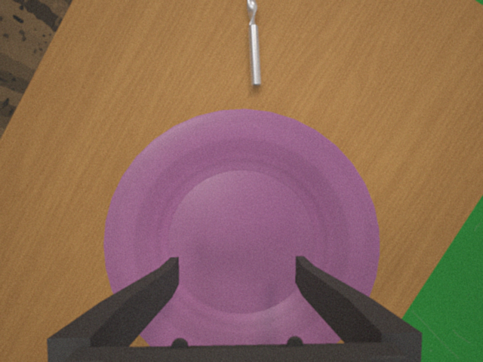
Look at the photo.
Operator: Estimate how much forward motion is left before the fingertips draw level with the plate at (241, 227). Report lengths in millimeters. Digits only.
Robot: 33
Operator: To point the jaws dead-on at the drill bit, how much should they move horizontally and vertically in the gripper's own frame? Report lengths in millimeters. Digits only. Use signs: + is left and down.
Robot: (-12, -157)
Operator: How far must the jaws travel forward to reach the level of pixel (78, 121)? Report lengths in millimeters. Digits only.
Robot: 40
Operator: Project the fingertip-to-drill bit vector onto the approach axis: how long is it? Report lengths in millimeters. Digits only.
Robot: 28
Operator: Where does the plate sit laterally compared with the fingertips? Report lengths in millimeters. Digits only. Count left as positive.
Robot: -3
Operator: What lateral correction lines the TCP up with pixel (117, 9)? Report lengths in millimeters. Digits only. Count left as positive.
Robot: 93
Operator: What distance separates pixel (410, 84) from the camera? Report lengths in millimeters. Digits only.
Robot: 170
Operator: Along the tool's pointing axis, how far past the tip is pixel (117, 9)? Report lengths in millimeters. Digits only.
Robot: 38
